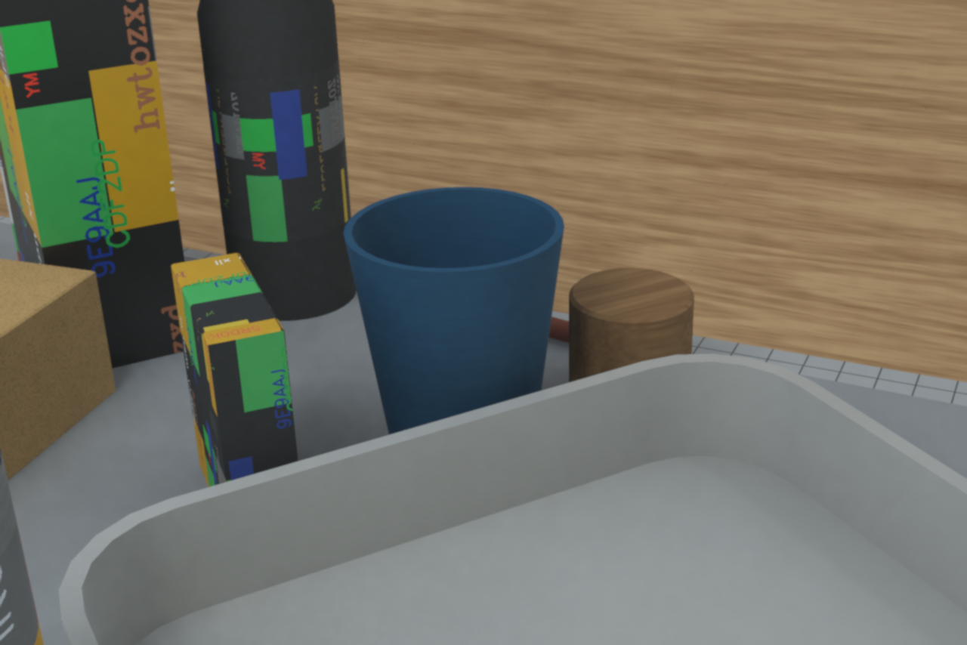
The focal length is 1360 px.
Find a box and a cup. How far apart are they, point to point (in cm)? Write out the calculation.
Box: pixel (233, 369), depth ~ 43.3 cm
Cup: pixel (455, 313), depth ~ 46.5 cm
Offset in the image plane ~ 7.2 cm
Depth offset = 46.5 - 43.3 = 3.2 cm
Distance = sqrt(offset in the image plane**2 + depth offset**2) = sqrt(7.2**2 + 3.2**2) = 7.9 cm
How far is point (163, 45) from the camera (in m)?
1.109
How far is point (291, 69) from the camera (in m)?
0.580
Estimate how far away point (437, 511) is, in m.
0.468
